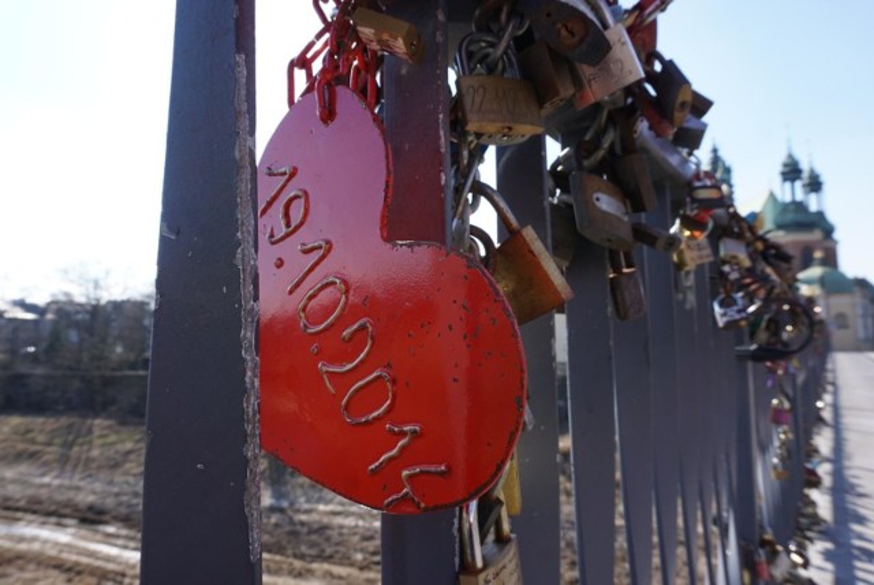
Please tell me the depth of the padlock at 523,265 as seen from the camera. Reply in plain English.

Measured from the camera, the padlock at 523,265 is 41.2 centimetres away.

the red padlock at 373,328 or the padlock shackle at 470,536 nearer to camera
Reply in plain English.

For the red padlock at 373,328 versus the padlock shackle at 470,536, closer to the camera is the red padlock.

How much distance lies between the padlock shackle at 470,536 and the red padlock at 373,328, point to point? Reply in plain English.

The red padlock at 373,328 lies at a distance from the padlock shackle at 470,536 of about 13.4 centimetres.

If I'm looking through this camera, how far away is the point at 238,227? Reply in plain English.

The camera is separated from the point at 238,227 by 32.5 centimetres.

